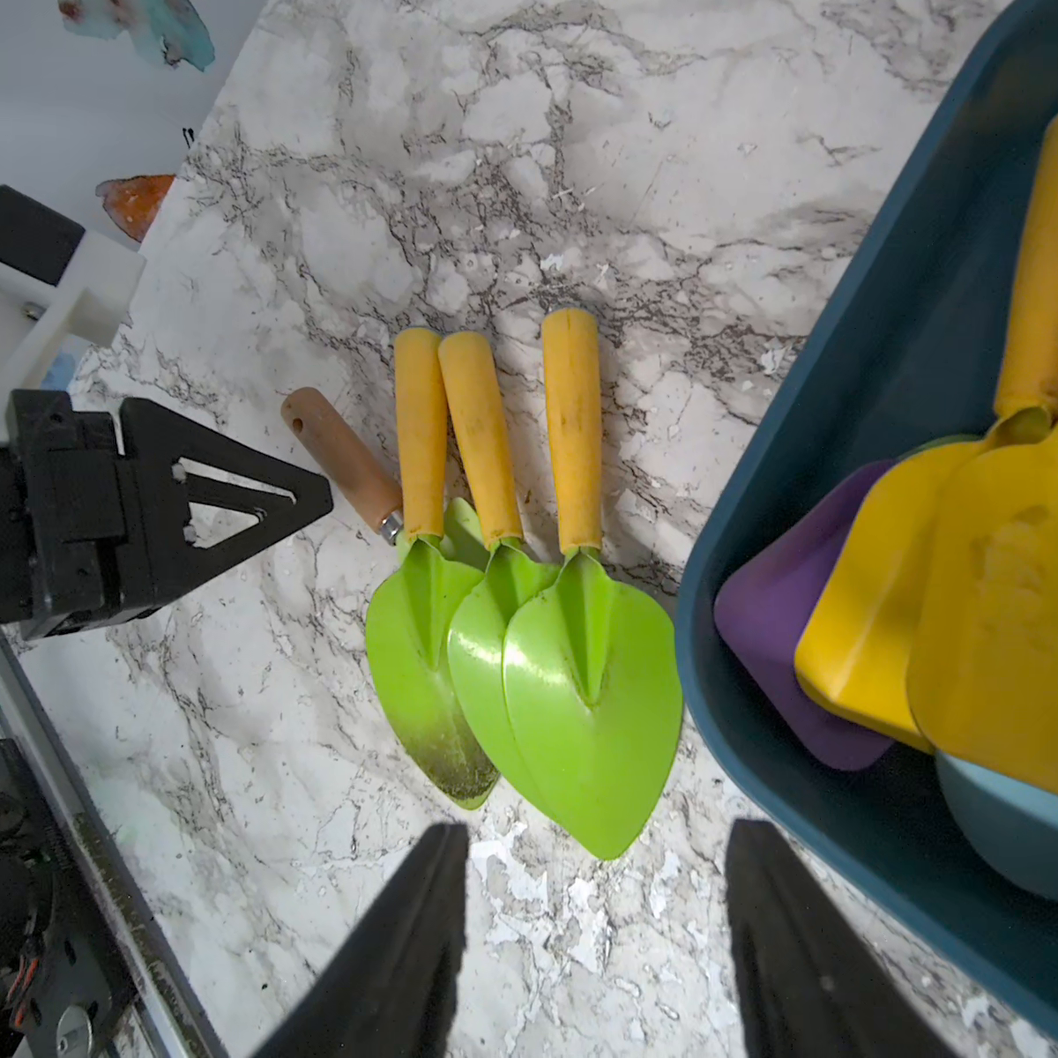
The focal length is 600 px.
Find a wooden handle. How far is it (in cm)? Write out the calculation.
Location: (316, 424)
Opposite edges: (290, 394), (391, 515)
Span in pixels = sqrt((391 - 290)**2 + (515 - 394)**2) = 158 px
Actual span ~ 7.9 cm
Distance = focal length * actual span / span in pixels = 600 * 7.9 / 158 = 30.0 cm
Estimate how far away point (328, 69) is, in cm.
38.6
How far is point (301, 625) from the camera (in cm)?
31.9
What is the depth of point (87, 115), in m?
0.445
